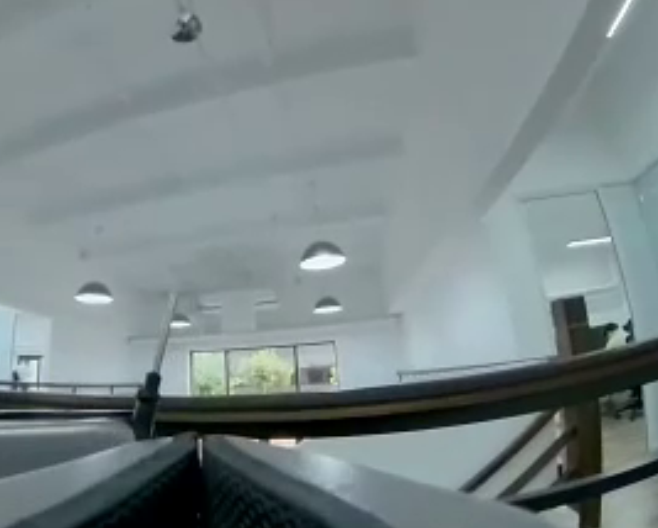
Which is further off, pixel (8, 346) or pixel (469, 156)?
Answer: pixel (8, 346)
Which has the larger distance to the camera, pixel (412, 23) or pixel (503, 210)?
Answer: pixel (503, 210)
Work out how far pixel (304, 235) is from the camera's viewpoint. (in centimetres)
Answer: 647 cm
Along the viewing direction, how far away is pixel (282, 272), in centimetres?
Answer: 750 cm
